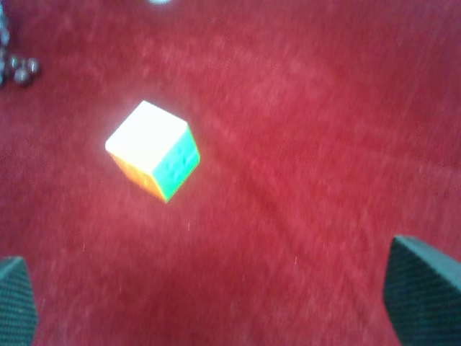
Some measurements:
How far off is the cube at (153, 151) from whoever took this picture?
The cube at (153, 151) sits about 38.7 centimeters away.
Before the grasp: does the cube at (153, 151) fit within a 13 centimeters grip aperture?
yep
